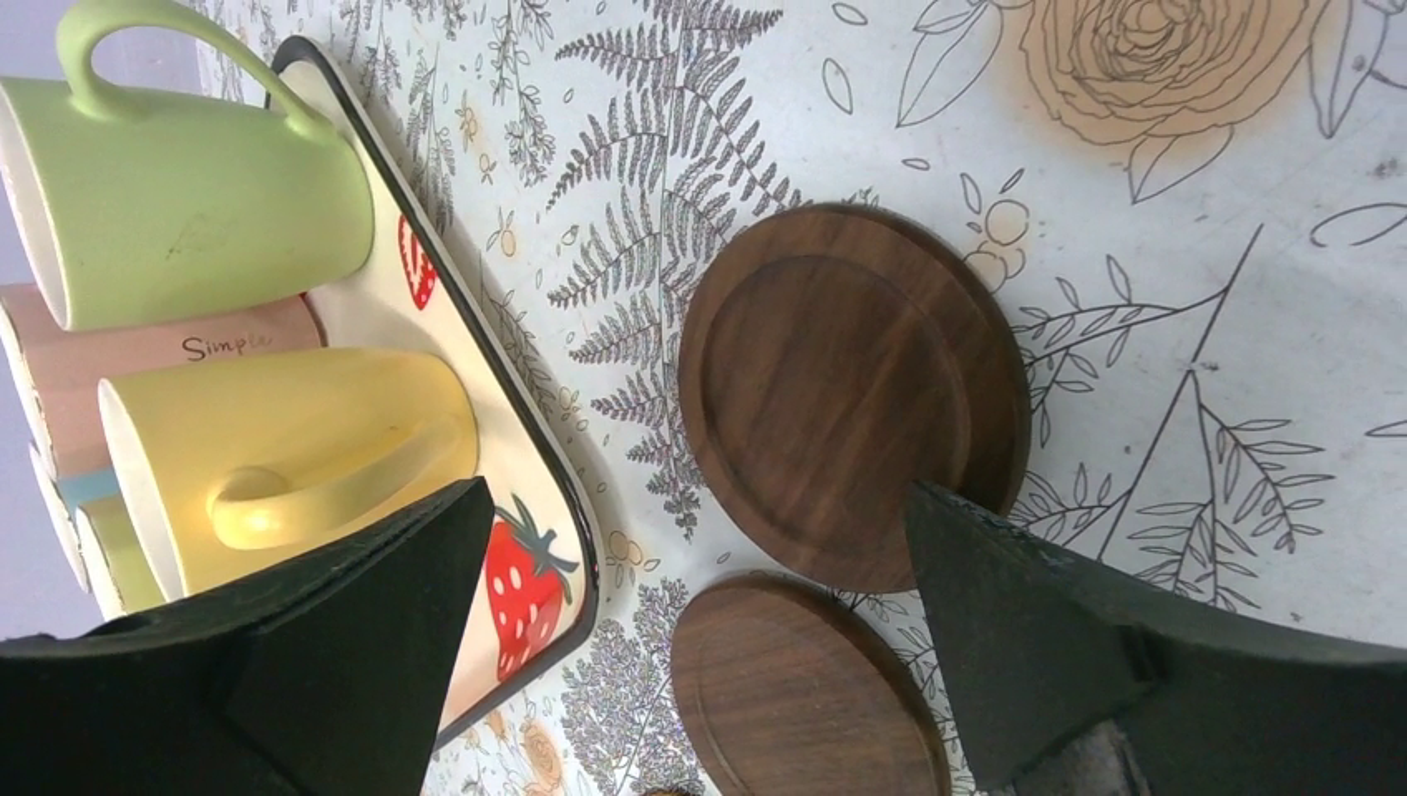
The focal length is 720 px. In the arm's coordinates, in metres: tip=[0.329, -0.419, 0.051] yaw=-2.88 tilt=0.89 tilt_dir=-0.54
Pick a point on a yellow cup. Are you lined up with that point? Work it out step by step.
Yellow cup: at (276, 446)
Spot straight below the gripper: (785, 455)
Gap right in the image: about -0.141 m
Gap up in the image: about -0.014 m
Image right, in the arm's axes = (cos(yaw), sin(yaw)) = (cos(-2.88), sin(-2.88)) = (-0.966, -0.259)
Image up, in the arm's axes = (-sin(yaw), cos(yaw)) = (0.259, -0.966)
Move = gap right * image right + gap up * image up = -0.141 * (-0.966, -0.259) + (-0.014) * (0.259, -0.966) = (0.133, 0.050) m
New position = tip + move = (0.329, -0.419) + (0.133, 0.050) = (0.462, -0.369) m
Distance to move = sqrt(0.133^2 + 0.050^2) = 0.142 m
Lined up (within 0.02 m)? 0.142 >= 0.02, so no
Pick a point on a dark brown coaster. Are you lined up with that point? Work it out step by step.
Dark brown coaster: at (851, 380)
Spot straight below the gripper: (785, 455)
Gap right in the image: about 0.017 m
Gap up in the image: about 0.021 m
Image right, in the arm's axes = (cos(yaw), sin(yaw)) = (cos(-2.88), sin(-2.88)) = (-0.966, -0.259)
Image up, in the arm's axes = (-sin(yaw), cos(yaw)) = (0.259, -0.966)
Move = gap right * image right + gap up * image up = 0.017 * (-0.966, -0.259) + 0.021 * (0.259, -0.966) = (-0.011, -0.025) m
New position = tip + move = (0.329, -0.419) + (-0.011, -0.025) = (0.318, -0.444) m
Distance to move = sqrt((-0.011)^2 + (-0.025)^2) = 0.027 m
Lined up (within 0.02 m)? 0.027 >= 0.02, so no
